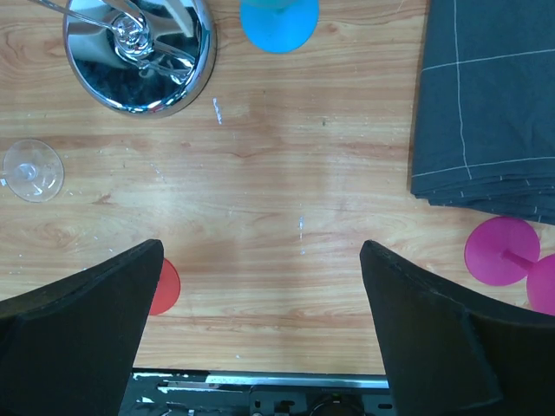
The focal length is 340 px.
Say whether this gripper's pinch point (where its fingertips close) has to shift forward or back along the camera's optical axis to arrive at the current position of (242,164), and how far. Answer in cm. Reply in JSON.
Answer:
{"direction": "forward", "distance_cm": 20.0}

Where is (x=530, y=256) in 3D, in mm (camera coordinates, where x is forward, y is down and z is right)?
(341, 52, 261)

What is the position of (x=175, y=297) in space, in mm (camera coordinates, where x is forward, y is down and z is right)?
(379, 104, -112)

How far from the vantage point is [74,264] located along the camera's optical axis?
14.99 inches

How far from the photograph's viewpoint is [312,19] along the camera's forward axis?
0.32 m

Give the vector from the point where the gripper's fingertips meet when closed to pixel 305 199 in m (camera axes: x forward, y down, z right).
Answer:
(0.203, -0.026, 0.038)

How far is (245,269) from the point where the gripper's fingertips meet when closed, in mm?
228

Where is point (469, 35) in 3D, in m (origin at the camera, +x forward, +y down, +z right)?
(0.295, -0.151, 0.172)

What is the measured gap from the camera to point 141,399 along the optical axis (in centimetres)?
40.8

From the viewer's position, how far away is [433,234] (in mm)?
350

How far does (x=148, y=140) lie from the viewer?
1.151 feet

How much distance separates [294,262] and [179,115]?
7.66 inches

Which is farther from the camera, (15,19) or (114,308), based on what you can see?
(15,19)

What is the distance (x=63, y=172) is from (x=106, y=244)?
90mm

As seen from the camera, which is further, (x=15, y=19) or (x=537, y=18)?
(x=15, y=19)

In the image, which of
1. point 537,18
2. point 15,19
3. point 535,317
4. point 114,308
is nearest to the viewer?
point 535,317

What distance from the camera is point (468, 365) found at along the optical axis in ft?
0.23

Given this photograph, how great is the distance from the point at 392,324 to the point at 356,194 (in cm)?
24.4

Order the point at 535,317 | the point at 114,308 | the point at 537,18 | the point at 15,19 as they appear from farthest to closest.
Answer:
the point at 15,19 → the point at 537,18 → the point at 114,308 → the point at 535,317

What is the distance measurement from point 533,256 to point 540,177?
8.5 centimetres

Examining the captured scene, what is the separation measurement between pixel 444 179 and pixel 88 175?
364 millimetres

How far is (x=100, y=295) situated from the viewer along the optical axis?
0.322 ft

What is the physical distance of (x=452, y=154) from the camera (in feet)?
1.03

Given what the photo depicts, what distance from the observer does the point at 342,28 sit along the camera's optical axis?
320 mm

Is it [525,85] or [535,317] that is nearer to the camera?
[535,317]

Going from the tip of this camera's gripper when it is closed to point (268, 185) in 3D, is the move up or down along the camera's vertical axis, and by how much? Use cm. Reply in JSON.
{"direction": "up", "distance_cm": 4.0}

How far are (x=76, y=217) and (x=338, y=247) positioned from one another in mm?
289
